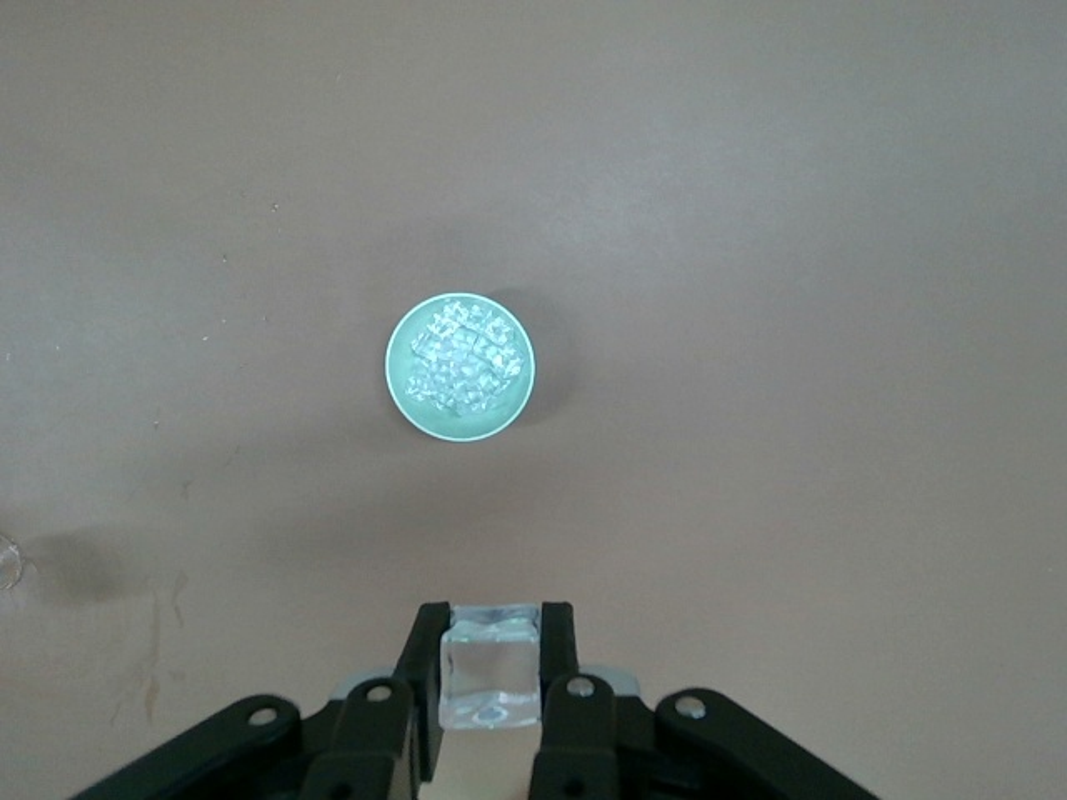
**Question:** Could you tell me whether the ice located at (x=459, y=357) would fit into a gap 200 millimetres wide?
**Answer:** yes

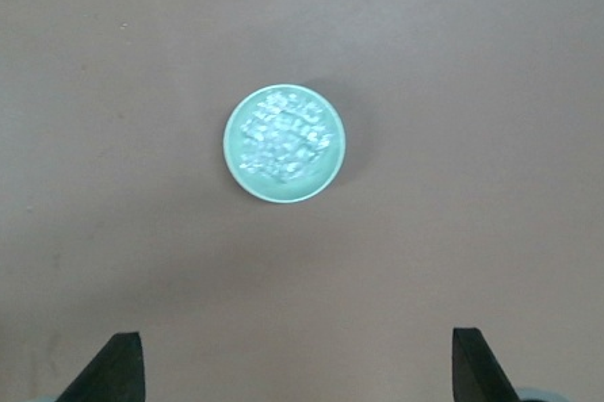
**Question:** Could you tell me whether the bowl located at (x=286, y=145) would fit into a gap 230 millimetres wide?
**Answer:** yes

